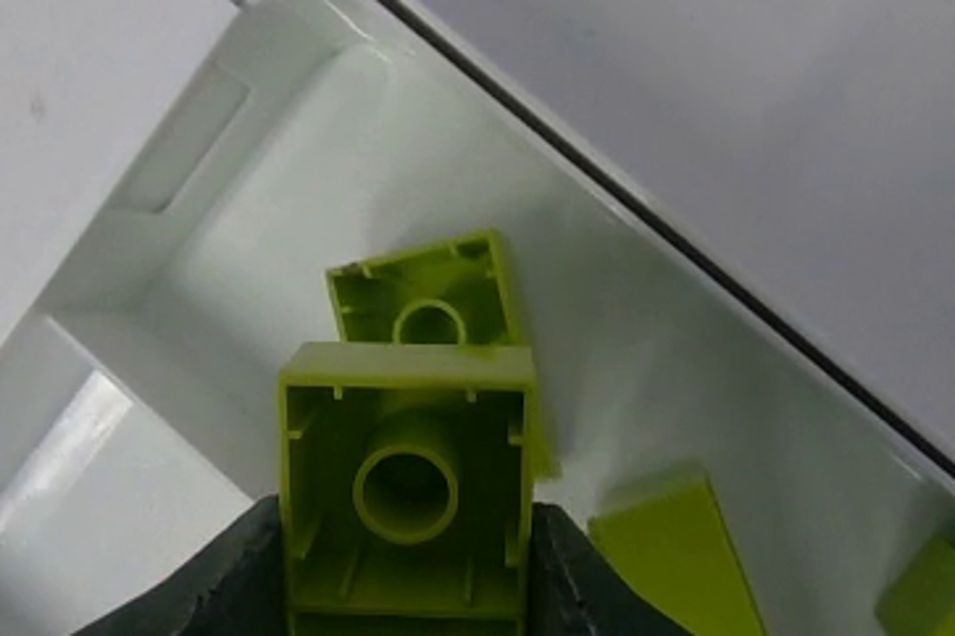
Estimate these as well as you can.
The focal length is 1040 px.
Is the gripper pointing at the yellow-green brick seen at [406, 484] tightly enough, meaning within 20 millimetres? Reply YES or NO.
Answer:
YES.
